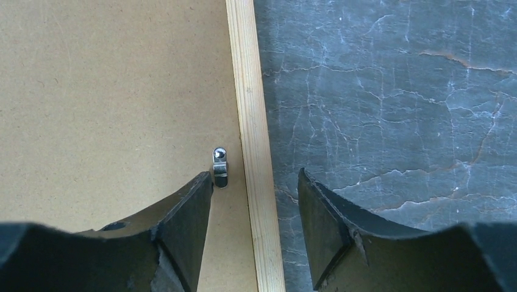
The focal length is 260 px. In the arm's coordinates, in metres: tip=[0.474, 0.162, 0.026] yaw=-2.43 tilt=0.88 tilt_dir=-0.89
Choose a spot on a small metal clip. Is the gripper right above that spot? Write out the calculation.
Small metal clip: pixel (219, 152)
Where the gripper would land: (254, 175)
Gap right in the picture ≈ -0.021 m
Gap up in the picture ≈ 0.014 m
Picture right, in the arm's axes = (cos(yaw), sin(yaw)) = (cos(-2.43), sin(-2.43)) = (-0.757, -0.653)
Picture up, in the arm's axes = (-sin(yaw), cos(yaw)) = (0.653, -0.757)
Move = gap right · picture right + gap up · picture up = -0.021 · (-0.757, -0.653) + 0.014 · (0.653, -0.757) = (0.025, 0.003) m
Goal = tip + move = (0.474, 0.162) + (0.025, 0.003) = (0.499, 0.165) m
Length of the move = √(0.025² + 0.003²) = 0.025 m
Lined up (within 0.02 m)? 0.025 ≥ 0.02, so no
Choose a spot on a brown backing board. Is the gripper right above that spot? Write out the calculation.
Brown backing board: pixel (119, 115)
Where the gripper would land: (254, 175)
Gap right in the picture ≈ -0.082 m
Gap up in the picture ≈ 0.036 m
Picture right, in the arm's axes = (cos(yaw), sin(yaw)) = (cos(-2.43), sin(-2.43)) = (-0.757, -0.653)
Picture up, in the arm's axes = (-sin(yaw), cos(yaw)) = (0.653, -0.757)
Move = gap right · picture right + gap up · picture up = -0.082 · (-0.757, -0.653) + 0.036 · (0.653, -0.757) = (0.086, 0.026) m
Goal = tip + move = (0.474, 0.162) + (0.086, 0.026) = (0.560, 0.188) m
Length of the move = √(0.086² + 0.026²) = 0.090 m
Lined up (within 0.02 m)? 0.090 ≥ 0.02, so no
